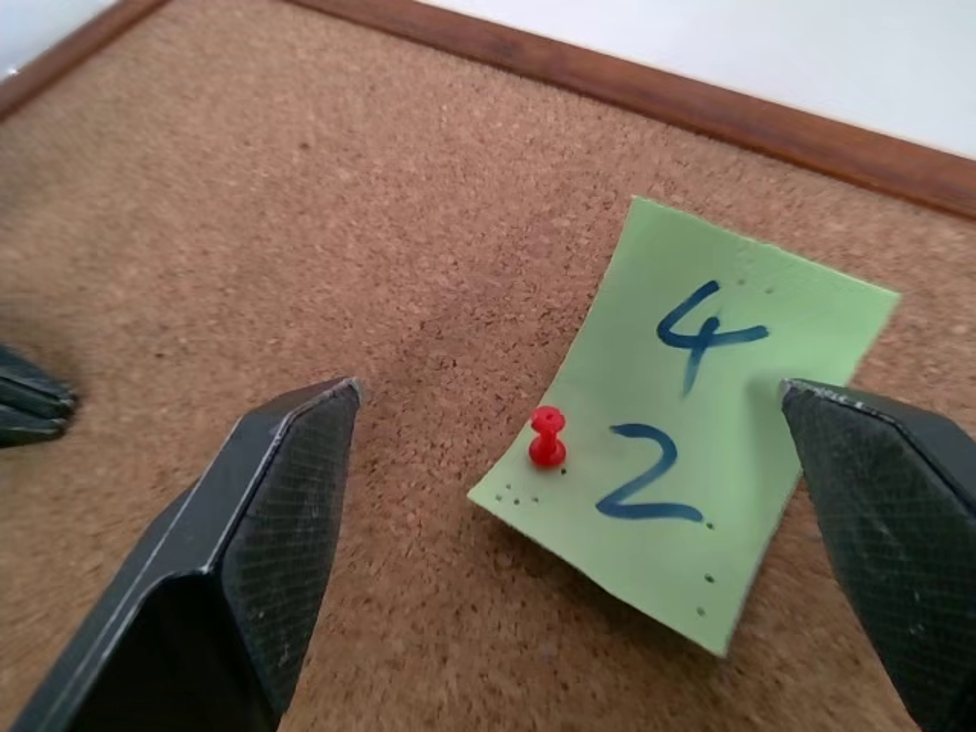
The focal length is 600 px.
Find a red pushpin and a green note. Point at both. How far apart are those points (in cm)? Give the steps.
Red pushpin: at (548, 439), depth ≈ 12.0 cm
Green note: at (694, 475), depth ≈ 11.7 cm
Offset across the image ≈ 2.9 cm
Depth offset = 12.0 - 11.7 = 0.3 cm
Straight-line distance = sqrt(offset across the image^2 + depth offset^2) = sqrt(2.9^2 + 0.3^2) = 2.9 cm
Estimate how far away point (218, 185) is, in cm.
18.1
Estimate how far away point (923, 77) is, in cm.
17.4
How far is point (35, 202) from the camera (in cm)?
18.7
